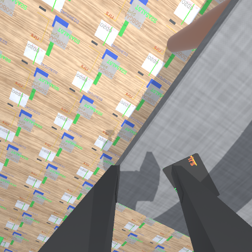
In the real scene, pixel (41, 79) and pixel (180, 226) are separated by 1093 millimeters, point to point.
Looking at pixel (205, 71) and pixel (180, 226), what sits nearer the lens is pixel (205, 71).
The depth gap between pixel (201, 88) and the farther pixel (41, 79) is 857 millimeters.
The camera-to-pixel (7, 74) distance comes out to 1041 millimeters.
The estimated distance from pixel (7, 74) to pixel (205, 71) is 1227 millimeters.
